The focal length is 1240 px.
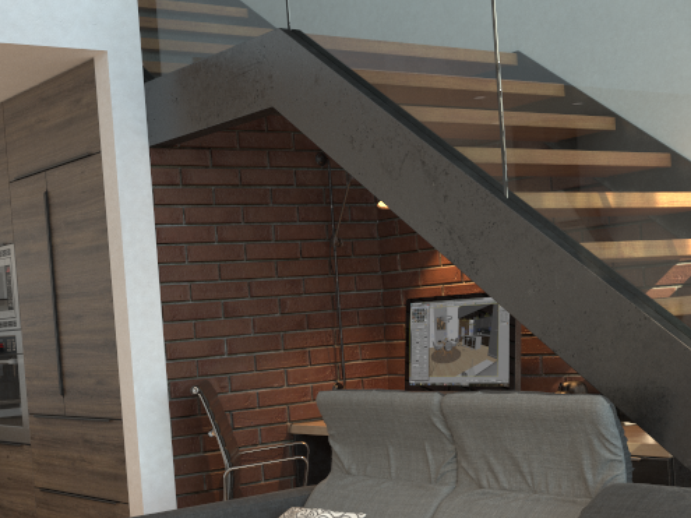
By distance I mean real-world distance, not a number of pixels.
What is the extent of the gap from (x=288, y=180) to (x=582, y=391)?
175 cm

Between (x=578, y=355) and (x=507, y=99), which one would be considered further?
(x=507, y=99)

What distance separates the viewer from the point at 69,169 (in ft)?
18.4

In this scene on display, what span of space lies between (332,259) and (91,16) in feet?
5.07

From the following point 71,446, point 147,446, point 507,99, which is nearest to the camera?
point 507,99

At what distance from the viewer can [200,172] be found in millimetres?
5474

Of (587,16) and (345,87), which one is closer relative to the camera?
(587,16)

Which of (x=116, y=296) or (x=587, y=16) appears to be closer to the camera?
(x=587, y=16)

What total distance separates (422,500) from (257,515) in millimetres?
622

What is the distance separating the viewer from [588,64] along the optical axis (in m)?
3.39

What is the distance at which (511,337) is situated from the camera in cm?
507

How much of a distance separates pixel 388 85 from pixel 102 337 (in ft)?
6.59

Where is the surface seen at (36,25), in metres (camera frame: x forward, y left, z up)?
(5.08, 1.24, 0.93)

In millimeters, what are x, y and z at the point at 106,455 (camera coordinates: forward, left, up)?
(5435, 1056, -870)

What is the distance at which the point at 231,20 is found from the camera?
4848mm

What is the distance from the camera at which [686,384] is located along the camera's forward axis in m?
3.09

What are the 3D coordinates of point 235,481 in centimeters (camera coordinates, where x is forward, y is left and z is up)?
(495, 45, -90)

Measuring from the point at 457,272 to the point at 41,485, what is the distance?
2308mm

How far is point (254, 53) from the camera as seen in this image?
15.2 feet

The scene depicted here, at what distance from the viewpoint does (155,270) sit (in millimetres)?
5305

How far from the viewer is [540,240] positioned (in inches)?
137

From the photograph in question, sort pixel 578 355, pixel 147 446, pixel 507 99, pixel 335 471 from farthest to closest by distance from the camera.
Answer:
pixel 147 446 → pixel 335 471 → pixel 507 99 → pixel 578 355

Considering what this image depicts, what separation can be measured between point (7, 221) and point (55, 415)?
1026 mm
